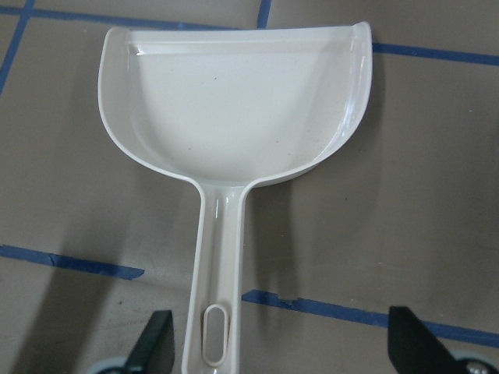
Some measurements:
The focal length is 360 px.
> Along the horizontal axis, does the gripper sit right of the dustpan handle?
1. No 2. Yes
2. Yes
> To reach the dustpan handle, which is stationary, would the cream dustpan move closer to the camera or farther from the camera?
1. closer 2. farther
1. closer
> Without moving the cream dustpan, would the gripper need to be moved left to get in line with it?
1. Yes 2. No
1. Yes
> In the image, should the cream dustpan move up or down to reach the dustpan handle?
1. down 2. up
1. down
